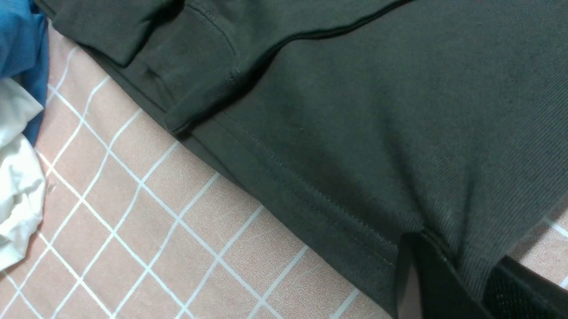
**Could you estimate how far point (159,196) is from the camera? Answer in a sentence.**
Point (159,196) sits 11.5 in from the camera.

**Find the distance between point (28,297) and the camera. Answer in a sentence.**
Point (28,297) appears at a camera distance of 12.7 in.

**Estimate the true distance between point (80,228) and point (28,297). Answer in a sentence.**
Taking depth into account, point (80,228) and point (28,297) are 3.0 in apart.

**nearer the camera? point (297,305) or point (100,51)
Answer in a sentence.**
Looking at point (297,305) and point (100,51), the camera sits closer to point (297,305).

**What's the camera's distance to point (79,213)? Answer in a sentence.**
Seen from the camera, point (79,213) lies at a depth of 12.3 in.

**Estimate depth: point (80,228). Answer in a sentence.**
From where the picture was taken, point (80,228) is about 12.3 in away.

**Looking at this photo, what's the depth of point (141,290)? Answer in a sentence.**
In camera coordinates, point (141,290) has a depth of 11.5 in.

